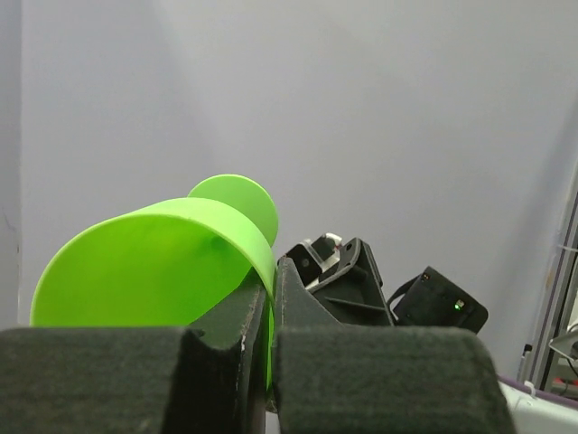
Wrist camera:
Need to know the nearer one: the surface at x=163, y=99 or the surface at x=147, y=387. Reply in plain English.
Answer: The nearer one is the surface at x=147, y=387.
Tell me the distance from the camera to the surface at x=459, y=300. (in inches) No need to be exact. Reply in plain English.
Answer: About 12 inches.
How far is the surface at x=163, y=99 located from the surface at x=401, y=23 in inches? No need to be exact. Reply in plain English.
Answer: About 17 inches, straight-line.
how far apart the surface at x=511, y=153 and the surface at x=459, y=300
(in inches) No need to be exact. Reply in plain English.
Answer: I'd say 16 inches.
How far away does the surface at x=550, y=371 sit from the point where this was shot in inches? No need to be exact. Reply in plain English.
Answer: Somewhere near 24 inches.
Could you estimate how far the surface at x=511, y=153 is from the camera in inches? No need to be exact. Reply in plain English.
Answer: Its depth is about 23 inches.
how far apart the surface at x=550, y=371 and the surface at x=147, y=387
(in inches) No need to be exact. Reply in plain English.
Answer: I'd say 31 inches.
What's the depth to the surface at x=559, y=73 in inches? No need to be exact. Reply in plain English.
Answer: It's 22 inches away.
